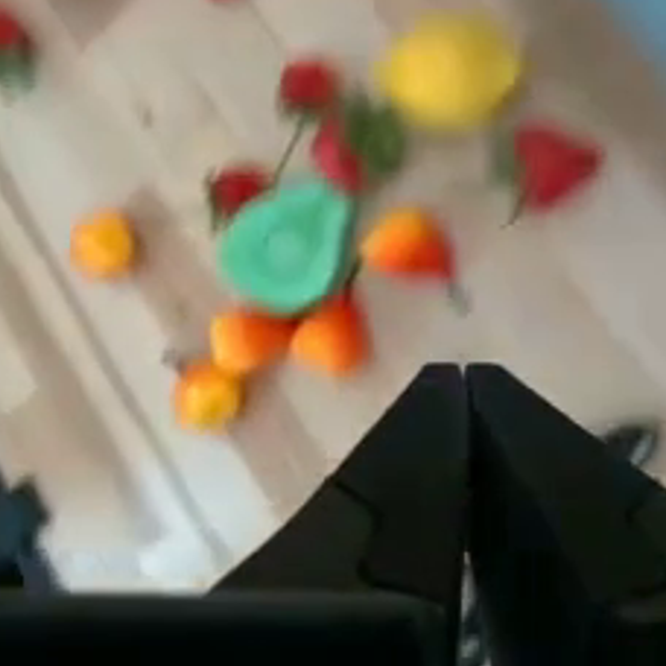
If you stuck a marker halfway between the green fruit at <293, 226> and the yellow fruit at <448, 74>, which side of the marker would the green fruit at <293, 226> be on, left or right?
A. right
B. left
B
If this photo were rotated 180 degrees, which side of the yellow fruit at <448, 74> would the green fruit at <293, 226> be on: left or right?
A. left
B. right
B
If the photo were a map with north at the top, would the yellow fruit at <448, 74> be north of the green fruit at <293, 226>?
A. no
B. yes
B
